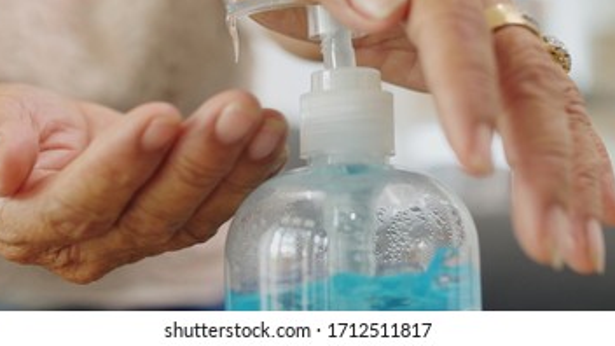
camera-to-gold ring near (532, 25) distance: 402 millimetres
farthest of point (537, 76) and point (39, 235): Point (39, 235)
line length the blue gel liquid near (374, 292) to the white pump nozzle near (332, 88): 54 millimetres
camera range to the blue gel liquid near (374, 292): 417 millimetres
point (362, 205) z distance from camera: 422 millimetres
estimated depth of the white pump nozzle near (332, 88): 428 millimetres
